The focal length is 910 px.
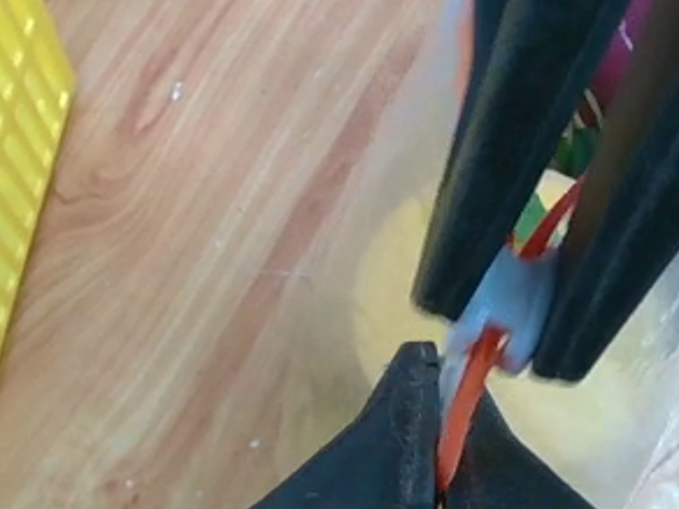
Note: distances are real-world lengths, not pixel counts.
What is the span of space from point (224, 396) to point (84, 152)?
0.437 feet

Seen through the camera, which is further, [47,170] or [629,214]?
[47,170]

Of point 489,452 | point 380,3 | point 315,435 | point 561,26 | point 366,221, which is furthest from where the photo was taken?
point 380,3

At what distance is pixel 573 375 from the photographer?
94 millimetres

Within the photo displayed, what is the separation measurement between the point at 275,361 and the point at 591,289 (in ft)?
0.984

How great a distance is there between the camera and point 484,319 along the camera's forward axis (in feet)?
0.300

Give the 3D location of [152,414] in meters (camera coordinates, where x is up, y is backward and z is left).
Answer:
(-0.065, -0.376, 0.074)

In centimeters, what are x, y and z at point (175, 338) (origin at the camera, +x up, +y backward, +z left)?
(-3.5, -38.7, 6.7)

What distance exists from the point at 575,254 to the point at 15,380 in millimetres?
343

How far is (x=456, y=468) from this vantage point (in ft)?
0.305

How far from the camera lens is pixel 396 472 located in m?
0.092

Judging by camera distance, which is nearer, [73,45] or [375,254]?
[375,254]

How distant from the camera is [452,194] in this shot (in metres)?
0.086

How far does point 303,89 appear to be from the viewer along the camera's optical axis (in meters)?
0.424

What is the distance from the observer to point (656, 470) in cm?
34.3

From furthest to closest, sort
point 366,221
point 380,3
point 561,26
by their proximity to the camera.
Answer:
point 380,3 > point 366,221 > point 561,26

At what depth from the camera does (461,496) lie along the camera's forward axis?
85 millimetres

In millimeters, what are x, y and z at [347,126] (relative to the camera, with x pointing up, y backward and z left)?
(58, -414, -4)

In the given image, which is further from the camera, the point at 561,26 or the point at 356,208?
the point at 356,208

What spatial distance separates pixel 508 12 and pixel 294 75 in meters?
0.362

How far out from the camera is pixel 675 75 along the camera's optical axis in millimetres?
71

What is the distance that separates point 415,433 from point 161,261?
1.014 ft

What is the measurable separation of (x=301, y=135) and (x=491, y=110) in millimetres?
342
